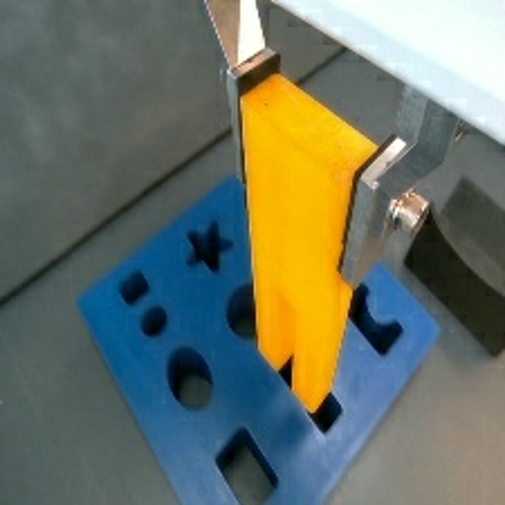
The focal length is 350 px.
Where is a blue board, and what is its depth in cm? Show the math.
Pixel: (167, 324)
Endpoints: (106, 278), (355, 455)
Apparent size = √((355 − 106)² + (455 − 278)²) = 305 px
True size ≈ 23.7 cm
Depth = focal length × true size / apparent size = 350 × 23.7 / 305 = 27.2 cm
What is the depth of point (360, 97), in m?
0.51
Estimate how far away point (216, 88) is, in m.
0.44
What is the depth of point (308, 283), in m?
0.16
